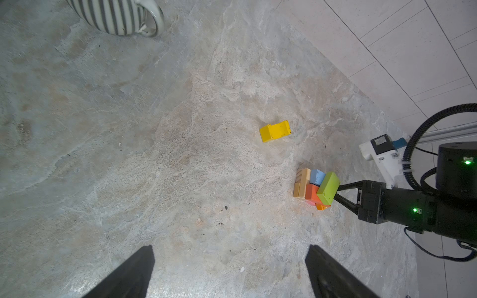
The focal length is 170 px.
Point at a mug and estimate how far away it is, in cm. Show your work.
Pixel: (118, 17)
Endpoints: (82, 18), (163, 18)
Span in pixels = 163 - 82 = 81 px
Physical span ≈ 10.2 cm
Distance from the camera = focal length × physical span / span in pixels = 170 × 10.2 / 81 = 21.4 cm
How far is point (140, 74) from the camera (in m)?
0.26
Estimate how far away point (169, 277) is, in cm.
24.0
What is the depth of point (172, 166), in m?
0.26
